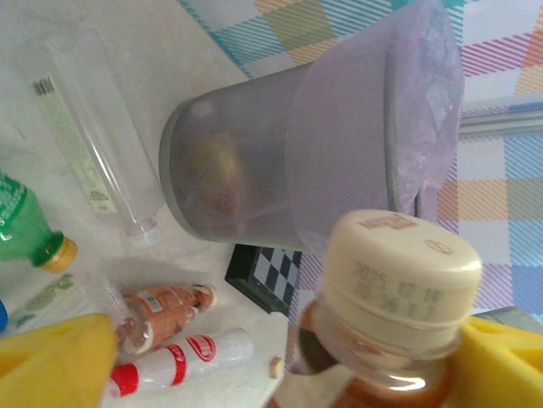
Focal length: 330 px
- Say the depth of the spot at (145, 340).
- 31.4 cm.
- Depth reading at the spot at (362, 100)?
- 27.8 cm.
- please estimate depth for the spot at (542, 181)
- 65.3 cm.
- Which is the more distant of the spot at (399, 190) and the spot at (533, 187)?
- The spot at (533, 187).
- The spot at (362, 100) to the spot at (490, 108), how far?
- 56.3 cm.
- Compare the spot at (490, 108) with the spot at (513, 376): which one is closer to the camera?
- The spot at (513, 376).
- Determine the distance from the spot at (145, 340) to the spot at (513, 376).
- 31.4 cm.
